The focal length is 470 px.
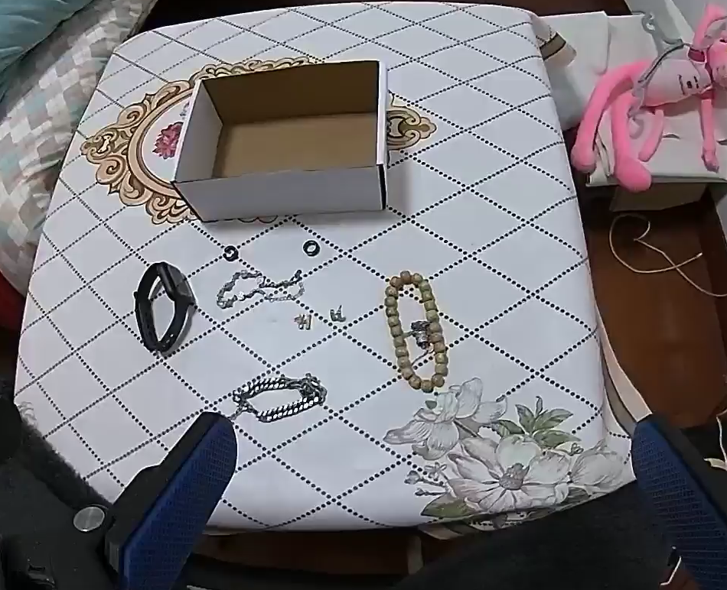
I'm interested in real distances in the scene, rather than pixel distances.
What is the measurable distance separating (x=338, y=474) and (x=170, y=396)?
0.520 ft

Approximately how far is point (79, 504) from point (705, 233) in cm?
112.4

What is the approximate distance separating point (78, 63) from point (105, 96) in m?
0.103

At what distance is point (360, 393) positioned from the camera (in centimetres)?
36.5

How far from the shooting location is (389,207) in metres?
0.415

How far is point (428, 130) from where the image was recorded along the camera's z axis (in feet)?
1.443

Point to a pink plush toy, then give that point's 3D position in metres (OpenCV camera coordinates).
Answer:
(659,98), at (0.546, -0.373, 0.698)

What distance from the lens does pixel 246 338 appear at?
1.271ft

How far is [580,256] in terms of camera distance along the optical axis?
1.252 feet

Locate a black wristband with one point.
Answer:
[164,316]

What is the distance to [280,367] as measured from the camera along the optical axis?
0.377 meters

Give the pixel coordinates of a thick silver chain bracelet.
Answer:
[278,398]

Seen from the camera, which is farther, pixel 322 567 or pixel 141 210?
pixel 322 567

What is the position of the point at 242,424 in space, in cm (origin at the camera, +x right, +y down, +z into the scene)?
(-10.0, 10.5, 36.4)

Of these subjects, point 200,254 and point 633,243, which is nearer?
point 200,254

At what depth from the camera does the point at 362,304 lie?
38.8 centimetres

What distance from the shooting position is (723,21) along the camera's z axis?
1.911ft

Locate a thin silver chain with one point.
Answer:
(257, 289)

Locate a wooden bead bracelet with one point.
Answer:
(416,332)

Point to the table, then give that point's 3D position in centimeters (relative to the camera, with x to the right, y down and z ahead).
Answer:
[500,237], at (11.9, -5.1, 39.6)

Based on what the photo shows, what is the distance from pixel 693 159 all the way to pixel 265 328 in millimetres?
790

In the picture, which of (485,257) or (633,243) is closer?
(485,257)

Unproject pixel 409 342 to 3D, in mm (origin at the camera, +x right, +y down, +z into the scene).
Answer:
(37, 38, 374)
